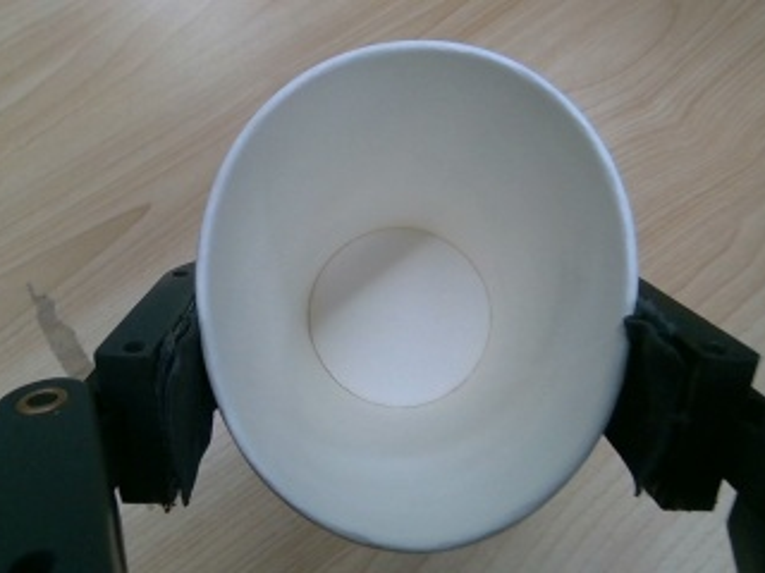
### how wide the round white top cup located at <417, 256> is? Roughly is fine.
roughly 7 cm

### Camera-to-round white top cup located at <417, 256> range? Roughly is fine.
The camera is 14 cm from the round white top cup located at <417, 256>.

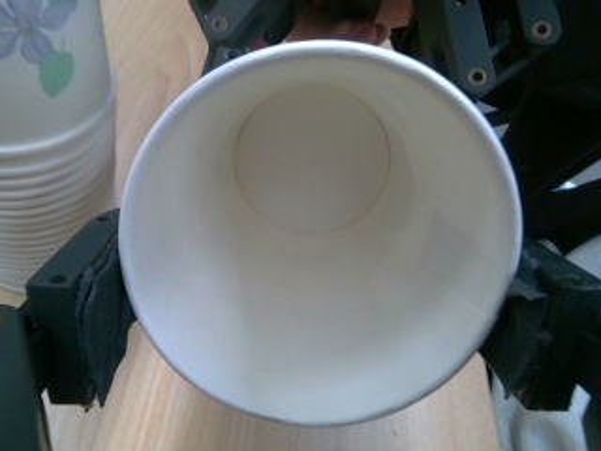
### how wide the cup located at <322, 232> is? Roughly is fine.
roughly 7 cm

### Camera-to-cup located at <322, 232> range? Roughly is fine.
The camera is 14 cm from the cup located at <322, 232>.

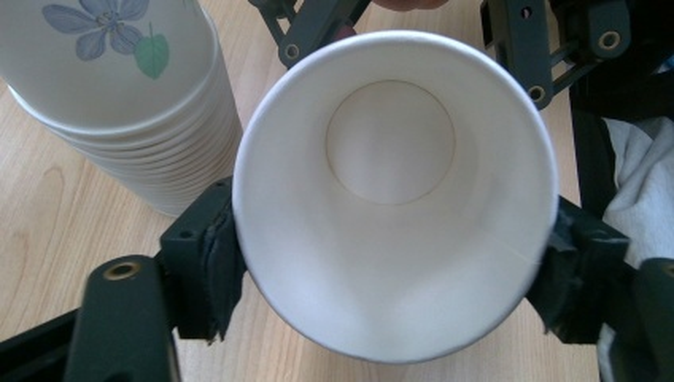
### Camera-to-white cloth range? Roughly is fine.
The camera is 23 cm from the white cloth.

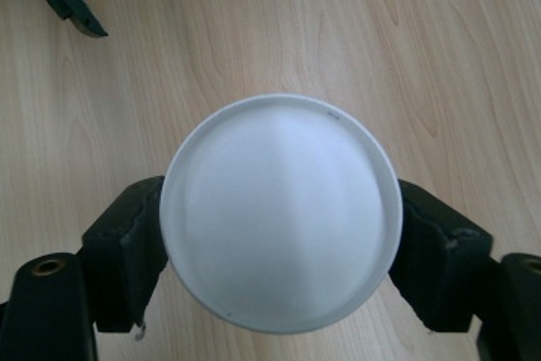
### Camera-to-white paper cup range? Roughly is fine.
The camera is 8 cm from the white paper cup.

